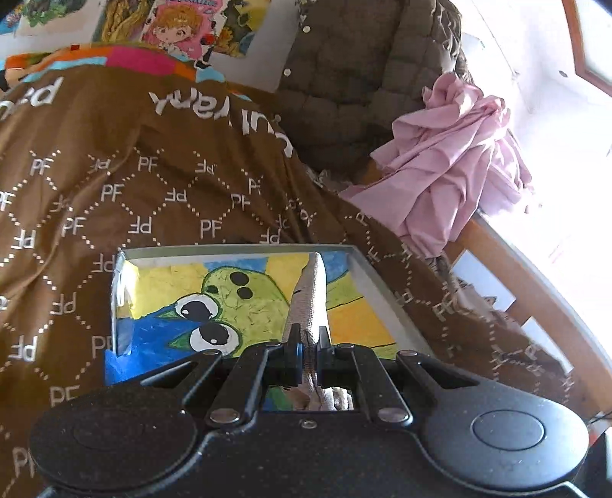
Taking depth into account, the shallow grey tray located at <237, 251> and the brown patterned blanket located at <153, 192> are 15 cm apart.
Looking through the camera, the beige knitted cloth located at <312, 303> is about 15 cm away.
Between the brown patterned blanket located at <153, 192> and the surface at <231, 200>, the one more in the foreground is the brown patterned blanket located at <153, 192>.
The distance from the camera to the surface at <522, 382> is 29 cm.
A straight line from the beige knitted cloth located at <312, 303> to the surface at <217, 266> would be 24 cm long.
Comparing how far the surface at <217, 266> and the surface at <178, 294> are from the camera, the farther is the surface at <217, 266>.
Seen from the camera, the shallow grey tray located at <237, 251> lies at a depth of 37 cm.
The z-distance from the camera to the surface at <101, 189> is 30 cm.
